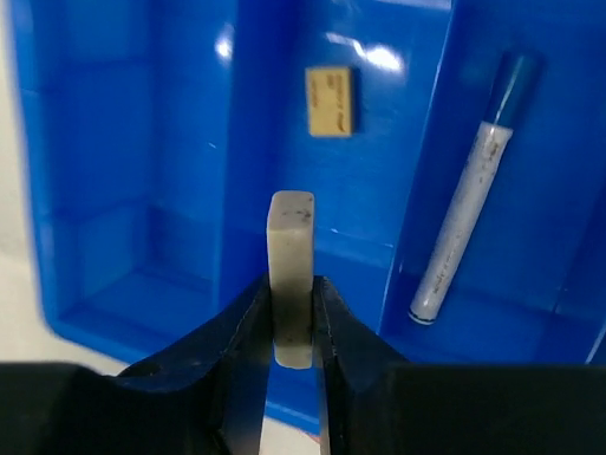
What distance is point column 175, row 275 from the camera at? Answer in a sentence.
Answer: Its depth is about 29.9 cm.
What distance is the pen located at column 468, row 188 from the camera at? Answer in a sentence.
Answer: Its depth is about 21.3 cm.
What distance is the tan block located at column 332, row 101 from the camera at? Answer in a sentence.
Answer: Its depth is about 22.1 cm.
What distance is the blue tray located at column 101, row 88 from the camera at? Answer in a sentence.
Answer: Its depth is about 23.1 cm.
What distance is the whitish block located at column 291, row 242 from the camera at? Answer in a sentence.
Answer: Its depth is about 12.3 cm.
